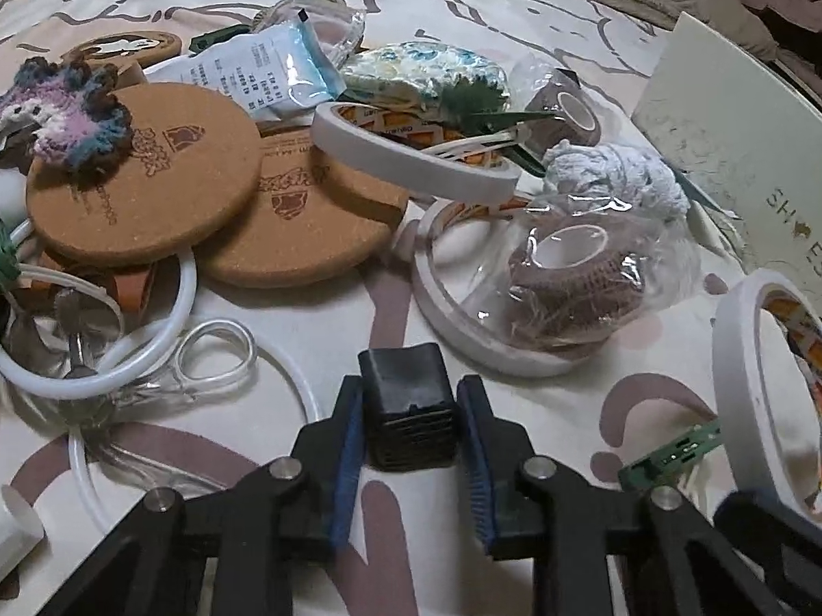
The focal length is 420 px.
Which object has less sideways clearance from the picture's left border, the small black cube near (x=408, y=416) or the bagged brown roll?
(A) the small black cube
(B) the bagged brown roll

A

Moving your eyes downward from the top of the picture, which do you hit first: the small black cube near (x=408, y=416) or the bagged brown roll?
(A) the small black cube
(B) the bagged brown roll

B

If the bagged brown roll slid steadily leftward across the picture while the small black cube near (x=408, y=416) stayed put, would their side-to-side gap shrink at first?
(A) no
(B) yes

B

